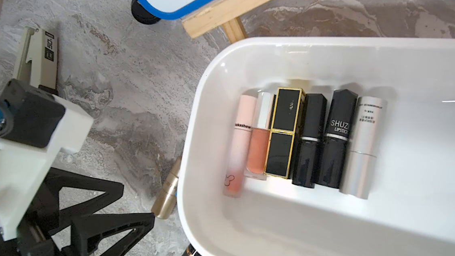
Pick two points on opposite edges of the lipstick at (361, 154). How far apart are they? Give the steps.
Physical span ≈ 7.3 cm
Opposite edges: (353, 195), (374, 97)
Span in pixels = √((374 − 353)² + (195 − 97)²) = 100 px
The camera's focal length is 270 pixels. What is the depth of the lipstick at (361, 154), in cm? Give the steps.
Distance = focal length × physical span ÷ span in pixels = 270 × 7.3 ÷ 100 = 19.7 cm
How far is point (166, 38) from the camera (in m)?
0.338
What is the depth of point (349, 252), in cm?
22.5
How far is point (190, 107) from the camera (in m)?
0.312
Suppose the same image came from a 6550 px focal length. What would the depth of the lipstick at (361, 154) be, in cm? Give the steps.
Distance = focal length × physical span ÷ span in pixels = 6550 × 7.3 ÷ 100 = 478.1 cm
